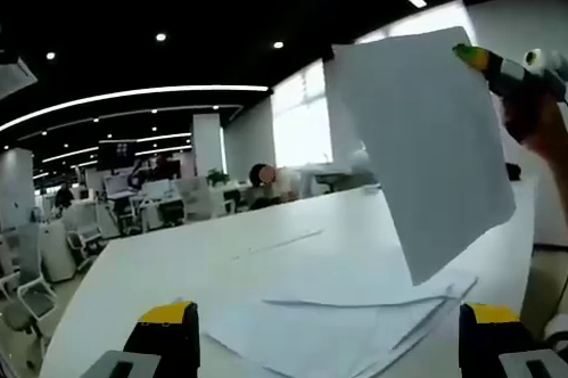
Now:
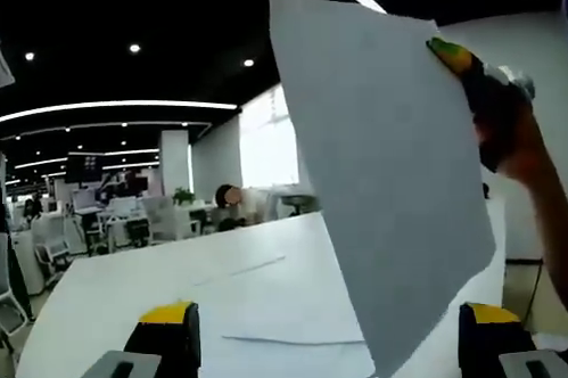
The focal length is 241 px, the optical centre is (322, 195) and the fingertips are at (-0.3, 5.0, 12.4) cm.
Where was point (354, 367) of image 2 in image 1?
[391, 326]
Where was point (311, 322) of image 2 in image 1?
[348, 287]
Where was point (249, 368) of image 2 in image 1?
[289, 329]
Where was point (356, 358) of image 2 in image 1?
[393, 318]
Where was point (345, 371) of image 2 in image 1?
[382, 331]
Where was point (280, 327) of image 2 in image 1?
[318, 292]
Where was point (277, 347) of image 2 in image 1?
[315, 310]
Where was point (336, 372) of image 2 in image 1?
[373, 332]
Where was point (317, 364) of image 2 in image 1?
[355, 324]
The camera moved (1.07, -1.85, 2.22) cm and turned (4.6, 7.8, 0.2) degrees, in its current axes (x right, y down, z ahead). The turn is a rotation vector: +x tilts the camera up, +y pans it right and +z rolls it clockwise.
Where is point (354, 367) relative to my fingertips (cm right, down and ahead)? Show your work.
Same point in image 1: (391, 326)
Lens distortion: too large to triangulate
Depth by eye ~ 22.9 cm
Right of the camera ~ 3.7 cm
Down from the camera ~ 20.2 cm
Offset = (right, down, depth) - fingertips = (3.7, 20.2, 22.9) - (-0.3, 5.0, 12.4) = (4.0, 15.2, 10.5) cm
Between the fingers? no
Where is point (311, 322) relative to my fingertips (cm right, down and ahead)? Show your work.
Same point in image 1: (348, 287)
Lens distortion: too large to triangulate
Depth by eye ~ 34.1 cm
Right of the camera ~ -1.8 cm
Down from the camera ~ 20.0 cm
Offset = (right, down, depth) - fingertips = (-1.8, 20.0, 34.1) - (-0.3, 5.0, 12.4) = (-1.5, 15.0, 21.7) cm
Between the fingers? no
